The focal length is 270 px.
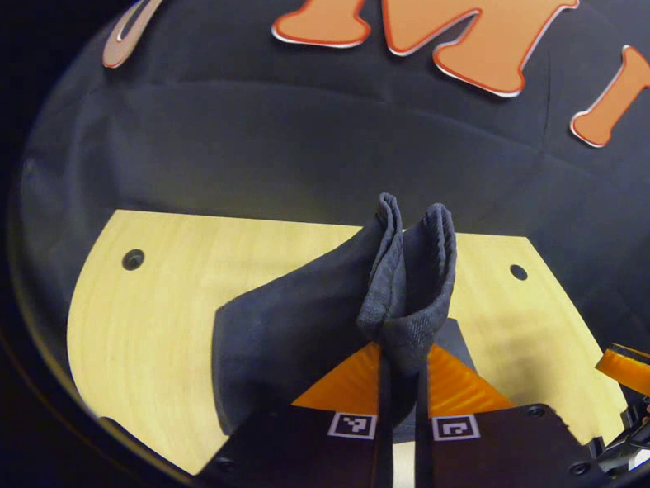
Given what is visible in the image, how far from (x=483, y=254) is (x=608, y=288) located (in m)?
0.652

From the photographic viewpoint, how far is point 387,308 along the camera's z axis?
0.418 ft

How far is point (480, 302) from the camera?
0.437 m

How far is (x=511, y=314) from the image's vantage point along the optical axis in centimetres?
42.8

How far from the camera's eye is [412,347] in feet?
0.359

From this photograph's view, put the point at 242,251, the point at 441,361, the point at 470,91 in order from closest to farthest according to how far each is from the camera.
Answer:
the point at 441,361
the point at 470,91
the point at 242,251

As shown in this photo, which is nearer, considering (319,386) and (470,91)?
(319,386)

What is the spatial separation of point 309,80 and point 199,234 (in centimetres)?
40.6

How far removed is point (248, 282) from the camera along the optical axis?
1.606 ft

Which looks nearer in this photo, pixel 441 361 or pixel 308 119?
pixel 441 361

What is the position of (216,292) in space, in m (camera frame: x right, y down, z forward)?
(-0.215, 0.104, 0.474)

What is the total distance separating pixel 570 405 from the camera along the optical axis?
271 millimetres

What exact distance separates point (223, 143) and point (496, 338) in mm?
623

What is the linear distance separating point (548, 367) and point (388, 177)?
55.5 centimetres

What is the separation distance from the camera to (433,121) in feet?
1.067

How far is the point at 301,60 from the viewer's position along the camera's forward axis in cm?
27.9

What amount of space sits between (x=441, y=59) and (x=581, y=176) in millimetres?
462

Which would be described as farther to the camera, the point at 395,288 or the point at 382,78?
the point at 382,78

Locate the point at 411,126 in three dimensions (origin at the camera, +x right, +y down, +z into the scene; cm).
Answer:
(11.7, -19.7, 33.8)

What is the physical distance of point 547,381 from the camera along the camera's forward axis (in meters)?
0.321

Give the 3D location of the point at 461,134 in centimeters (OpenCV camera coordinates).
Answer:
(20.2, -19.8, 33.7)

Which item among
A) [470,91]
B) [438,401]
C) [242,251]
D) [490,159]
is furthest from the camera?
[242,251]

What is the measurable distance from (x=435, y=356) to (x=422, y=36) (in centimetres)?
38.0
